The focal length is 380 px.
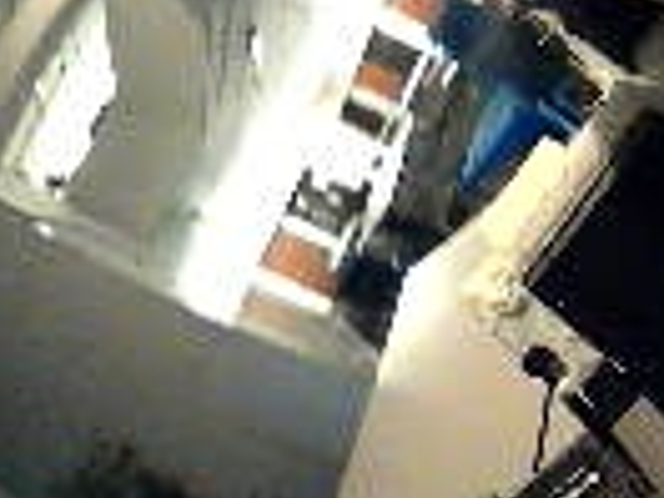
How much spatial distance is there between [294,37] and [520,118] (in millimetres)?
4206

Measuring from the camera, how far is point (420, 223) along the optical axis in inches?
98.06

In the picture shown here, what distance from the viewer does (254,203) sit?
5.930 m

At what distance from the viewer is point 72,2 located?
8.383ft

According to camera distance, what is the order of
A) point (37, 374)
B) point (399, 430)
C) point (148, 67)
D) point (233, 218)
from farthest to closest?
point (233, 218) → point (148, 67) → point (37, 374) → point (399, 430)

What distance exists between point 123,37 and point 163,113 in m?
1.046

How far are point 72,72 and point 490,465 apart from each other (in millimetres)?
6080

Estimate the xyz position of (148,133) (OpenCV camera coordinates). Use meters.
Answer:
(-2.336, -1.458, 4.504)

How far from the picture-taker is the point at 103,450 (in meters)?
1.992

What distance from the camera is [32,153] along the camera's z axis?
4.319m

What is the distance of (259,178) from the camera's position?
6030 mm

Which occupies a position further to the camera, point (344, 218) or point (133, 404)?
point (344, 218)

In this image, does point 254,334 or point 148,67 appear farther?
point 148,67

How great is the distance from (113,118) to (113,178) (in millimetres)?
835

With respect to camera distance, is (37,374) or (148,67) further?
(148,67)

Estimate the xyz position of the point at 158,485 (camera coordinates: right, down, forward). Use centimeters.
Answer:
(-109.9, 143.7, 200.1)

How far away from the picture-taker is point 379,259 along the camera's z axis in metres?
2.981

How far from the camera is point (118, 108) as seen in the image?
440.7cm

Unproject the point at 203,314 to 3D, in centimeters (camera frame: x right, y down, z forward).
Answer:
(-76.8, 38.5, 221.1)

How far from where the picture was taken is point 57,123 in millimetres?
4403

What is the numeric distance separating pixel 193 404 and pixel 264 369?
478 millimetres

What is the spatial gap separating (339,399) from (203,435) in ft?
2.792

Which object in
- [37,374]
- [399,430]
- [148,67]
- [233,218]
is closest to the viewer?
[399,430]
